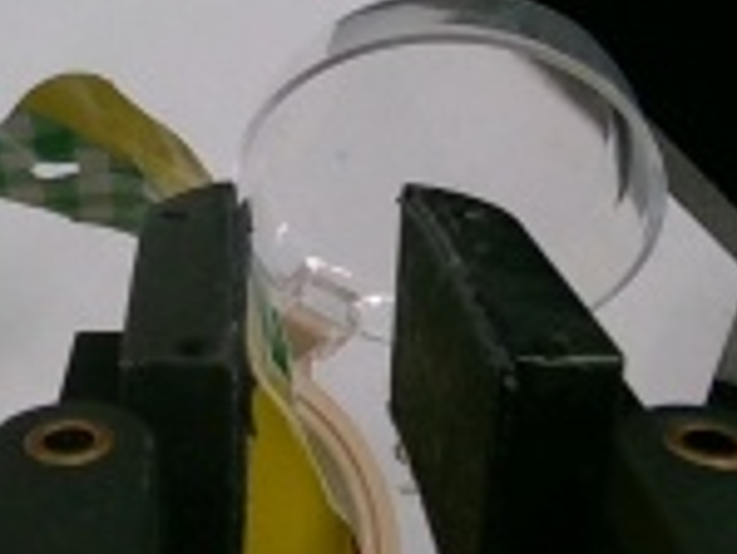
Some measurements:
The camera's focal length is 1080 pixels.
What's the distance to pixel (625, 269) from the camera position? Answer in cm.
21.5 cm.
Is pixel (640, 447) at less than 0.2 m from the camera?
Yep.
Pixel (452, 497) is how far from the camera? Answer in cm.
9.4 cm.
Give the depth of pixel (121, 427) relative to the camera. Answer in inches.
2.9 in.
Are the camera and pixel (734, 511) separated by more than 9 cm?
Nope.
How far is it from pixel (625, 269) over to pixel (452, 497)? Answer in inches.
5.1 in.
